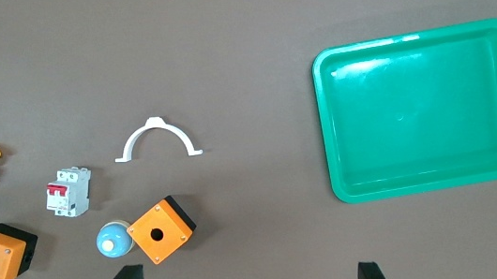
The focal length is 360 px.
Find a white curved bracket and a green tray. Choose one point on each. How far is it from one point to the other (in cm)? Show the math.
White curved bracket: pixel (155, 122), depth ≈ 62.5 cm
Green tray: pixel (421, 110), depth ≈ 62.4 cm
Offset across the image ≈ 45.9 cm
Depth offset = 62.5 − 62.4 = 0.1 cm
Straight-line distance = √(offset across the image² + depth offset²) = √(45.9² + 0.1²) = 45.9 cm
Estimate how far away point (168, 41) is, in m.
0.625
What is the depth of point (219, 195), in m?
0.648
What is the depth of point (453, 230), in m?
0.641
